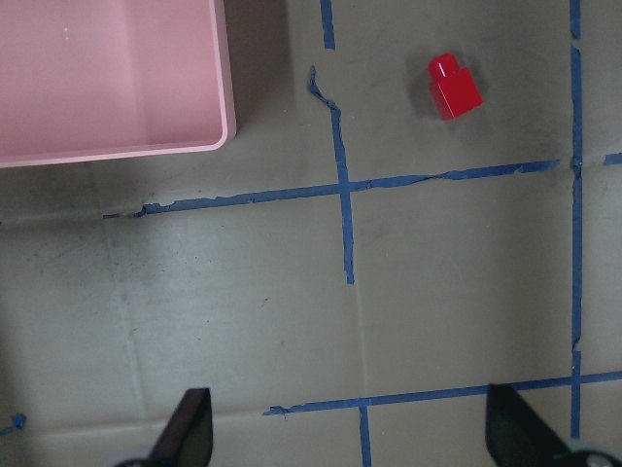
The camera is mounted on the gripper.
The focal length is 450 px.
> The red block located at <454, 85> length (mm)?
58 mm
